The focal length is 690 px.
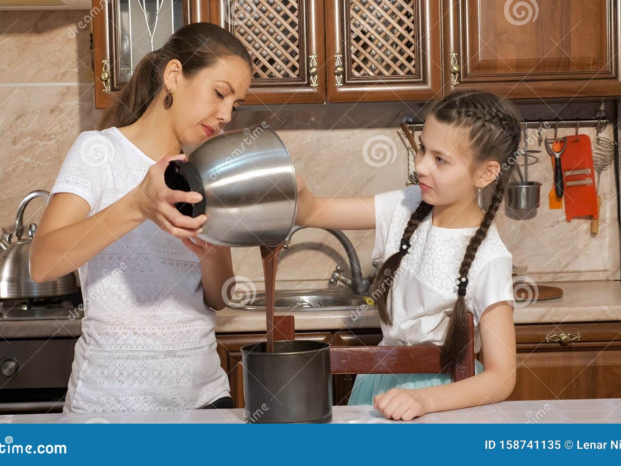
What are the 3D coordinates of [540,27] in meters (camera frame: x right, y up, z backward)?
(0.65, 0.58, -1.97)

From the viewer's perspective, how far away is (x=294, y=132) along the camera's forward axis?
227 cm

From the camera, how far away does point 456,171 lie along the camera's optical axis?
118 centimetres

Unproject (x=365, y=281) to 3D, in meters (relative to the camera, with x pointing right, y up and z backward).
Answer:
(0.17, -0.15, -2.18)

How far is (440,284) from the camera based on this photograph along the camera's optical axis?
1.20m

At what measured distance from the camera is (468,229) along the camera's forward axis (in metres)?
1.24

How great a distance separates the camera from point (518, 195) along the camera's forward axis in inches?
85.7

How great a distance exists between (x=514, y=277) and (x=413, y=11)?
2.84ft

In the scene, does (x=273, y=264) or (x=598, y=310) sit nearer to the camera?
(x=273, y=264)

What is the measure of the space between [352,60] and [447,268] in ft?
3.08

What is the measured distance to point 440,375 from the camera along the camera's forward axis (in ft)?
3.85

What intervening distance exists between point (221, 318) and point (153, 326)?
68cm

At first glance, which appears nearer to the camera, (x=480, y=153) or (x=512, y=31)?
(x=480, y=153)

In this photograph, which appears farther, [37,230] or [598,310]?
[598,310]

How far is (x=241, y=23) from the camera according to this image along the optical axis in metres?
1.96

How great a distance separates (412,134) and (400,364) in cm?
128

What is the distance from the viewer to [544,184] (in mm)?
2284

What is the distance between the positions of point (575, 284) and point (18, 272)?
5.52 feet

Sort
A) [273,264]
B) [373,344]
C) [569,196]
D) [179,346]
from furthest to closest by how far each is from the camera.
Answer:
1. [569,196]
2. [373,344]
3. [179,346]
4. [273,264]

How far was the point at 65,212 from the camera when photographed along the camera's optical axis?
3.36ft

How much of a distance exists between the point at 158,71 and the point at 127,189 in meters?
0.25

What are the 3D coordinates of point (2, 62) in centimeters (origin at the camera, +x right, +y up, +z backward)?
(-99, 55, -222)

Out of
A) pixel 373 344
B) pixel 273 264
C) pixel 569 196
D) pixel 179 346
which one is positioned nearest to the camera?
pixel 273 264
